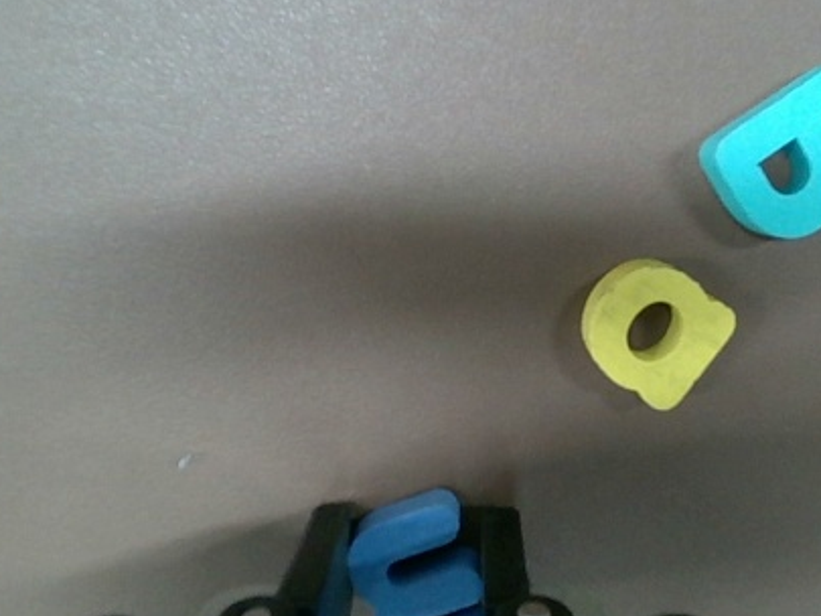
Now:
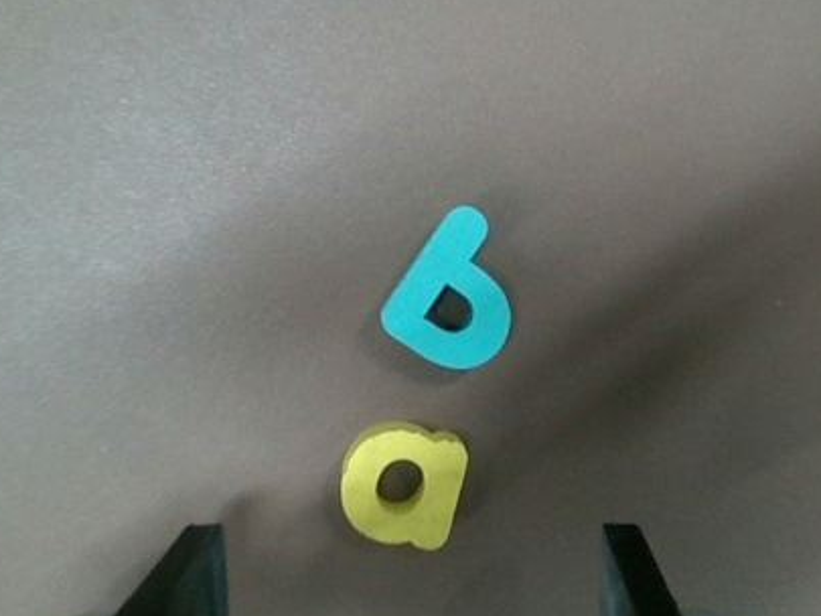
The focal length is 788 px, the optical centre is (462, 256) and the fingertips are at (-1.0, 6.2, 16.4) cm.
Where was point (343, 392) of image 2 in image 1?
[628, 211]
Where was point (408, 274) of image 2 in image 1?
[761, 113]
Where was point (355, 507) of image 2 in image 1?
[601, 333]
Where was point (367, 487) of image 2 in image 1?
[623, 317]
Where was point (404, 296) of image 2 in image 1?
[746, 135]
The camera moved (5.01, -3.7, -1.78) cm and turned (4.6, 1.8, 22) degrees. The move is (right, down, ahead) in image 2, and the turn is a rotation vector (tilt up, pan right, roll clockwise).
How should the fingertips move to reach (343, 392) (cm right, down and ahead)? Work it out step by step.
Same point in image 1: (628, 211)
Lens distortion: small
With the camera's turn undone = (628, 211) rotated by (-4.6, -1.8, -22) degrees = (586, 219)
Shift in x = 586 − 343 = 243 px
Pixels from centre = 586 − 462 = 124 px
Depth = (focal length × move right − pixels from centre × move ahead) / shift = (788 × 5.01 − 124 × (-1.78)) / 243 = (3947.88 − (-220.72)) / 243 = 4168.6 / 243 = 17.2 cm
Right of the camera = (x − centre x) × depth / focal length = (343 − 462) × 17.2 / 788 = -2.6 cm
Down from the camera = (y − centre y) × depth / focal length = (392 − 256) × 17.2 / 788 = 3.0 cm
Offset = (right, down, depth) − fingertips = (-2.6, 3.0, 17.2) − (-1.0, 6.2, 16.4) = (-1.6, -3.2, 0.8) cm
If I closed now, would that point be between the fingertips? no
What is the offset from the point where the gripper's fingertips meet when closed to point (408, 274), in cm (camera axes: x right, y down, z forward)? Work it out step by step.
Same point in image 1: (761, 113)
Lens distortion: small
With the camera's turn undone = (761, 113) rotated by (-4.6, -1.8, -22) degrees = (668, 83)
Shift in x = 668 − 408 = 260 px
Pixels from centre = 668 − 462 = 206 px
Depth = (focal length × move right − pixels from centre × move ahead) / shift = (788 × 5.01 − 206 × (-1.78)) / 260 = (3947.88 − (-366.68)) / 260 = 4314.56 / 260 = 16.6 cm
Right of the camera = (x − centre x) × depth / focal length = (408 − 462) × 16.6 / 788 = -1.1 cm
Down from the camera = (y − centre y) × depth / focal length = (274 − 256) × 16.6 / 788 = 0.4 cm
Offset = (right, down, depth) − fingertips = (-1.1, 0.4, 16.6) − (-1.0, 6.2, 16.4) = (-0.1, -5.8, 0.2) cm
If I closed now, would that point be between the fingertips? no
